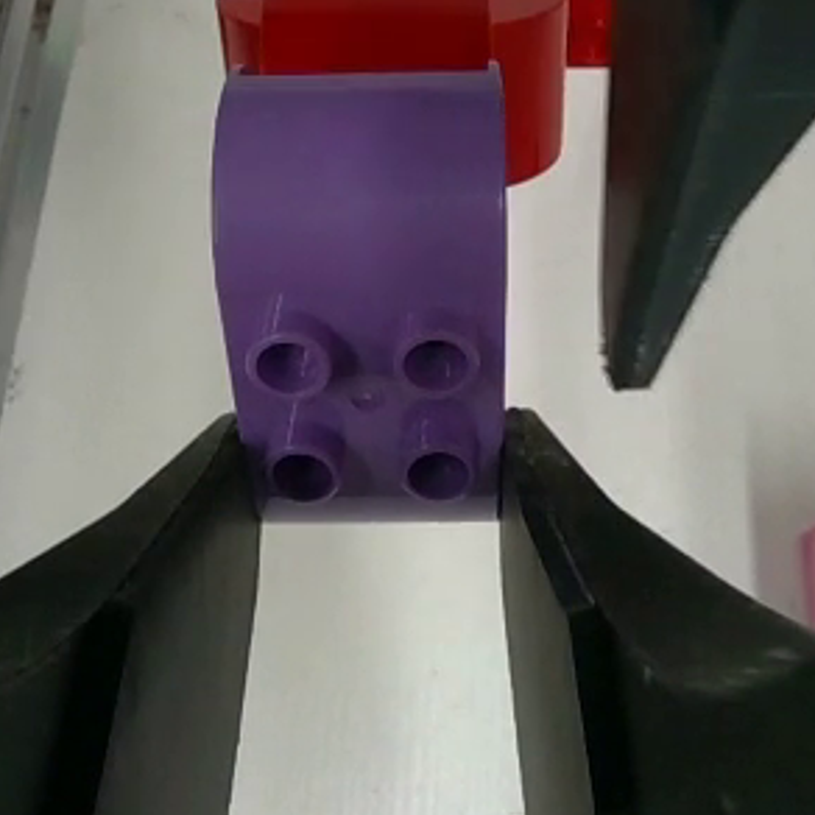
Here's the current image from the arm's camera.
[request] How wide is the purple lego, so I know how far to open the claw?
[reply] 3.1 centimetres.
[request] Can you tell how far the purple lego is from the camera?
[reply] 11.7 centimetres.
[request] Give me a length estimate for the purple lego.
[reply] 5.1 centimetres.
